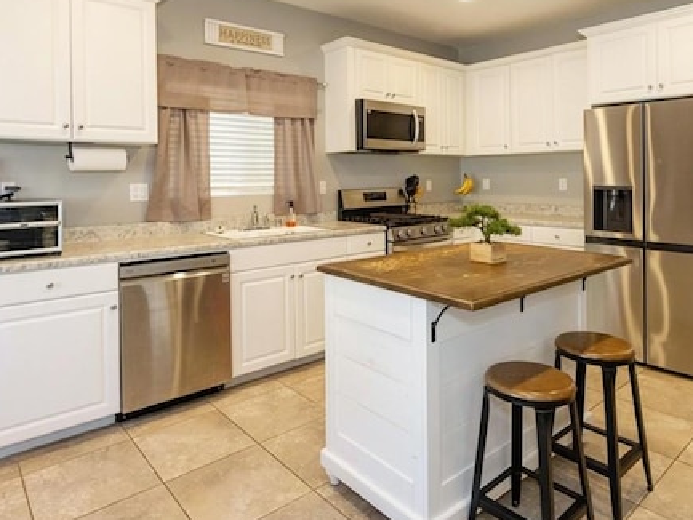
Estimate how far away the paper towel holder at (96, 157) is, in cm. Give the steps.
Edge pixels: (65, 156), (127, 161)
Physical size ≈ 36.5 cm
Size in the image = √((127 - 65)² + (161 - 156)²) = 62 px
Focal length ≈ 510 px
Depth = focal length · physical size / size in the image = 510 · 36.5 / 62 = 300.2 cm
